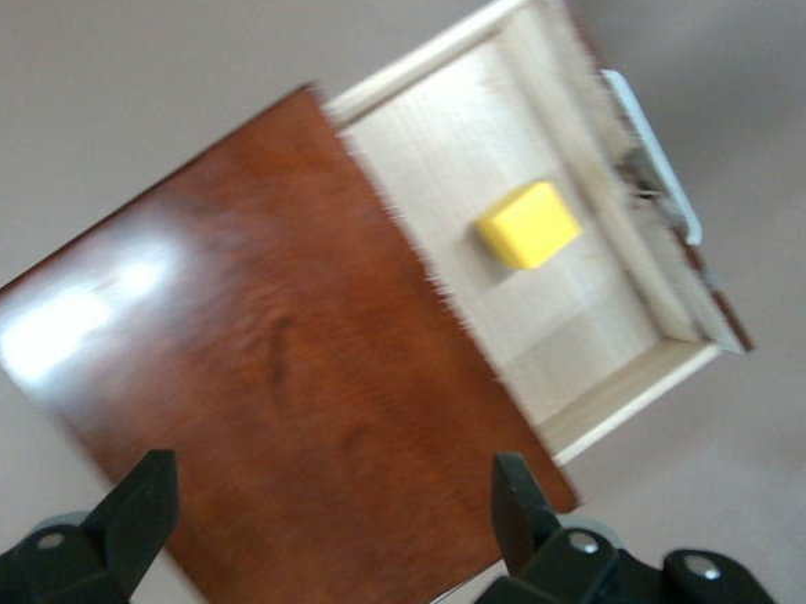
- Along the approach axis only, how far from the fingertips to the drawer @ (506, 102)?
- 30.5 cm
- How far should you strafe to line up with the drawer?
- right by 12.7 cm
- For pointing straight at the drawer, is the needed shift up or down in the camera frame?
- up
